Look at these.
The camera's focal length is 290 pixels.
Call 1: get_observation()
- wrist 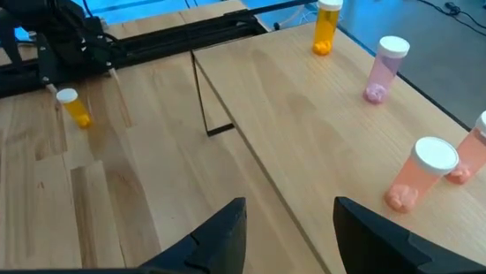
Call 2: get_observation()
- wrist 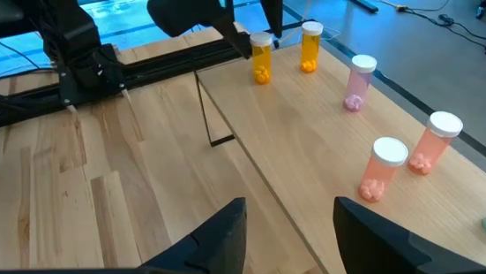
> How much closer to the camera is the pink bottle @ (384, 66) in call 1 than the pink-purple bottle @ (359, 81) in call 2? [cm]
5.2 cm
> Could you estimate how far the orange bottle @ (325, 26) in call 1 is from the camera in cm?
32.3 cm
